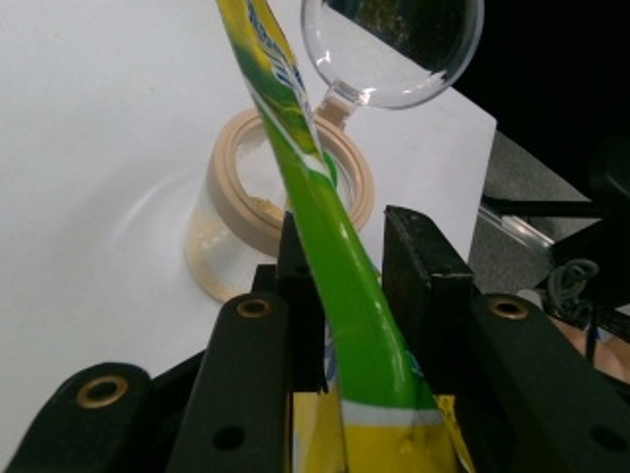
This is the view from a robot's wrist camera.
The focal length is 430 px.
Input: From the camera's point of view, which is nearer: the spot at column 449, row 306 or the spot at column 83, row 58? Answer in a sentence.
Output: It's the spot at column 449, row 306.
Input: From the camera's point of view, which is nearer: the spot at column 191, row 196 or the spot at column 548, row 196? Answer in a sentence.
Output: It's the spot at column 191, row 196.
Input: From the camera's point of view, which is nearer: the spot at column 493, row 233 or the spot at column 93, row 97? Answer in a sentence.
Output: It's the spot at column 93, row 97.
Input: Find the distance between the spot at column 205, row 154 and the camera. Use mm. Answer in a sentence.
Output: The spot at column 205, row 154 sits about 297mm away.
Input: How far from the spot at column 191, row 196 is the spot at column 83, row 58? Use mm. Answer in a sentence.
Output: My estimate is 126mm.
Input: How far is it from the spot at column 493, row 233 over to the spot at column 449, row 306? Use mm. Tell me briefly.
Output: About 1442mm apart.
